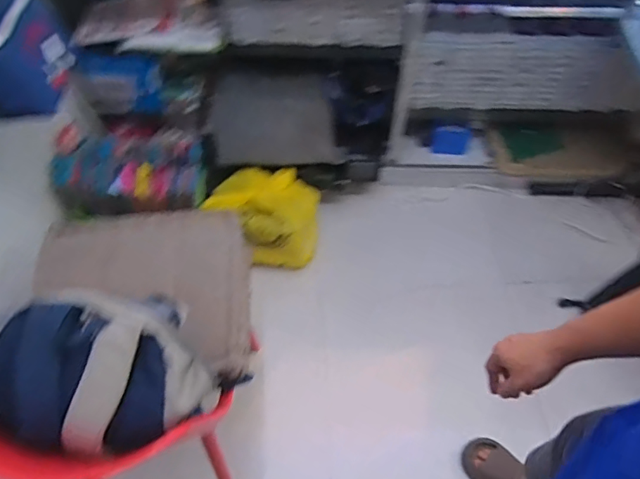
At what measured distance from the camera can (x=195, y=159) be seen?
1.451 meters

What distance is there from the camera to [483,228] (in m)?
1.748

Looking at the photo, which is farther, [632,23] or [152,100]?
[152,100]

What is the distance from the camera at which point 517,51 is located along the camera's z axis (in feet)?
4.795

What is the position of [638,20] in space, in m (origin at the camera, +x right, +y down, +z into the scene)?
(0.743, -0.513, 1.194)

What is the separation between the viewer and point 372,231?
172.3cm

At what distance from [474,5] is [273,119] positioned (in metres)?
0.669

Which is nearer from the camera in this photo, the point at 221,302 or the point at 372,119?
the point at 221,302

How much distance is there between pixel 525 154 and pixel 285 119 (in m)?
0.911

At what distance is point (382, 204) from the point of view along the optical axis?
1739mm

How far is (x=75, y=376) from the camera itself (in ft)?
2.557

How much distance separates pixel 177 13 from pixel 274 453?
1275 mm

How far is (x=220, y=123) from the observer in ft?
5.378

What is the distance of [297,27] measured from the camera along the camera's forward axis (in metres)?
1.375

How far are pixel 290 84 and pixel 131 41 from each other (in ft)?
1.443

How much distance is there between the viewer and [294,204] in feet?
5.136

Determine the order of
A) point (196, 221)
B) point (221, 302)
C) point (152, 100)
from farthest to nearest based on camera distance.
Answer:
1. point (152, 100)
2. point (196, 221)
3. point (221, 302)

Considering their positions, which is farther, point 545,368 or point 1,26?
point 1,26

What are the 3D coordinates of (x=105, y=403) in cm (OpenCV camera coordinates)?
(-32.0, 24.4, 76.2)

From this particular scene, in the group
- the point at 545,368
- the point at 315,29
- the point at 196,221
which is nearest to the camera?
the point at 545,368

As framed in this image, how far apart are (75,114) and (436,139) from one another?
3.711 ft

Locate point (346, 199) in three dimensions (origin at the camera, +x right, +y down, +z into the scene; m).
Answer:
(0.088, -0.135, 1.713)

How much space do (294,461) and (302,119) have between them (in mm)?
961
